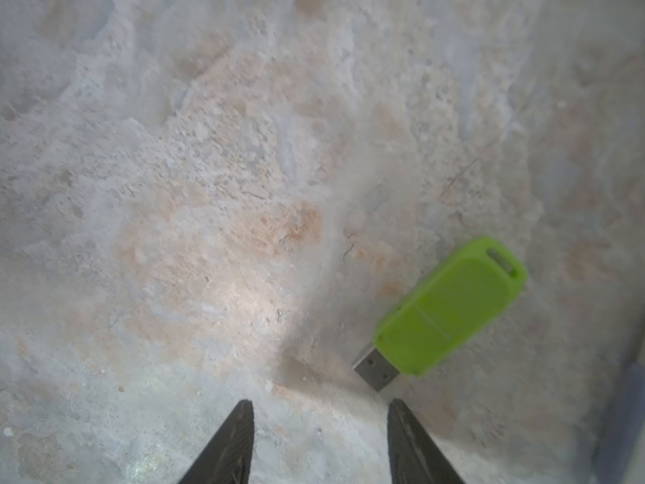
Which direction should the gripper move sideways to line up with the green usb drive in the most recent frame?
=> right
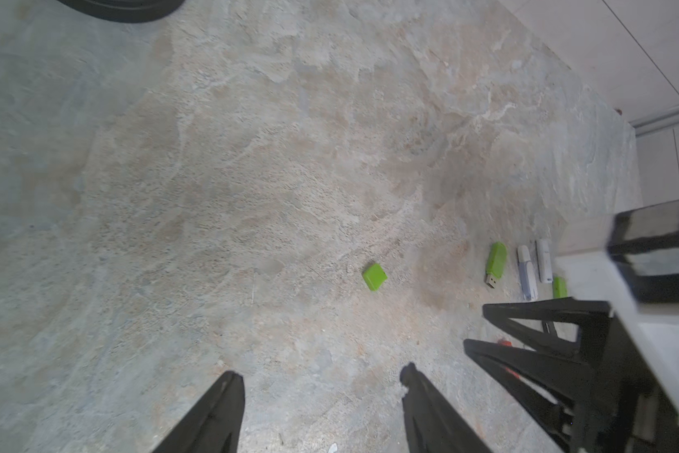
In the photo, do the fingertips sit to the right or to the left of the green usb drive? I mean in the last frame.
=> left
